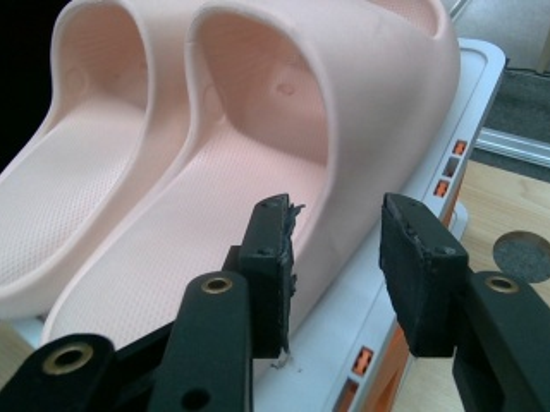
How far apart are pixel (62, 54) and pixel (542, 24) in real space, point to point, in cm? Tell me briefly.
The distance is about 152.6 centimetres.
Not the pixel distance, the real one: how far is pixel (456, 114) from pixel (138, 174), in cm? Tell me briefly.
It's about 16.3 centimetres.
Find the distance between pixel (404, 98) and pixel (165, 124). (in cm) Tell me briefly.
Around 11.6 centimetres, point to point.
